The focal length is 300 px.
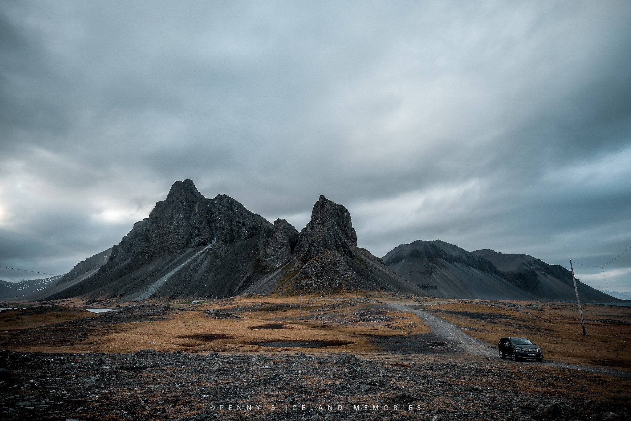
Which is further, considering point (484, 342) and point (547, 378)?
point (484, 342)

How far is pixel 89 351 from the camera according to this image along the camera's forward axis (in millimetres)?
33375

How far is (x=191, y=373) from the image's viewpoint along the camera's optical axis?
19625 millimetres

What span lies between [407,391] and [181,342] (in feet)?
120

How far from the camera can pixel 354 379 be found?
17719 millimetres

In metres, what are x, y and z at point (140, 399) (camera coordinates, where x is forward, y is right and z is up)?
(13.30, -7.72, -8.34)

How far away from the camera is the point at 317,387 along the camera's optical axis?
52.3 ft

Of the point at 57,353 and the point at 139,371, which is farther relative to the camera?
the point at 57,353

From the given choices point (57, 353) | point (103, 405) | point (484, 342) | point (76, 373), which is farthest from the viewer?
point (484, 342)

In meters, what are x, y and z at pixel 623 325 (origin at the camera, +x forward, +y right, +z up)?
(71.38, 73.15, -27.20)

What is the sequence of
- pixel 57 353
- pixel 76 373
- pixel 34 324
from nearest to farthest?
pixel 76 373, pixel 57 353, pixel 34 324

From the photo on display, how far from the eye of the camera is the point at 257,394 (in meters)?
14.6

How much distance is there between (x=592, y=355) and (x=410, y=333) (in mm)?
22044

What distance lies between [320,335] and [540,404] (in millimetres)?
40270

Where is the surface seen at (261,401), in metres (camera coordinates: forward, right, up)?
(13.45, -2.40, -8.52)

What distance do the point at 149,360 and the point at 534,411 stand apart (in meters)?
26.2

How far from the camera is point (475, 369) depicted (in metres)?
22.4

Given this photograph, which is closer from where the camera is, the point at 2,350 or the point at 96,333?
the point at 2,350

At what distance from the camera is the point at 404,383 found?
56.1 feet

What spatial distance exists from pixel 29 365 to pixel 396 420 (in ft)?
78.0

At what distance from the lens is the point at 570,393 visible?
52.2 ft

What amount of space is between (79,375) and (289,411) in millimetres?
14090

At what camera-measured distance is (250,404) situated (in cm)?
1302
